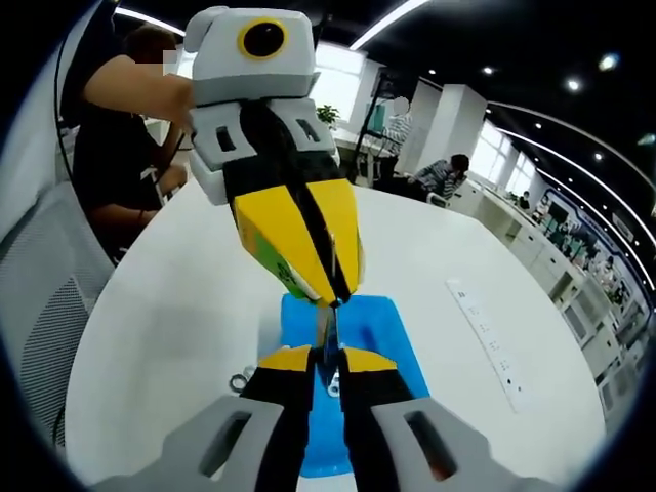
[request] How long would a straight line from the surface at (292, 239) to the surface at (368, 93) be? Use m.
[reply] 4.6 m.
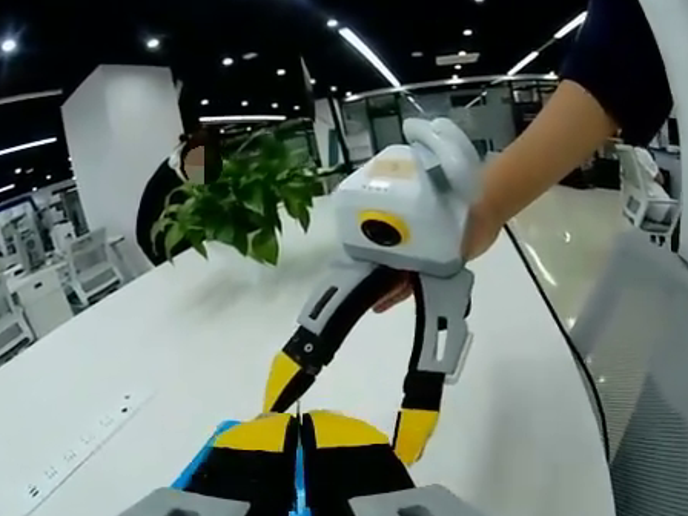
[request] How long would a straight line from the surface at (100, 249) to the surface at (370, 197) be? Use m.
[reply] 2.9 m.
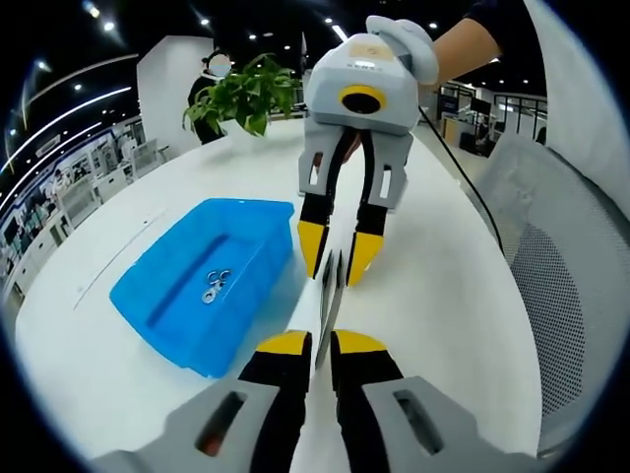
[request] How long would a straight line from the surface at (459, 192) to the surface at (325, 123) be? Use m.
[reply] 0.3 m.
